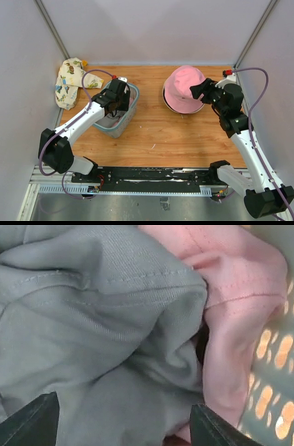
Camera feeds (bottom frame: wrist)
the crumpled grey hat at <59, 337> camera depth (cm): 17.3
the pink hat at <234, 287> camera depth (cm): 15.4
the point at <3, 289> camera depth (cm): 16.8
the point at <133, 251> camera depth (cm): 14.1
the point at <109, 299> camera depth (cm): 15.0
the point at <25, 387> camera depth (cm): 19.9
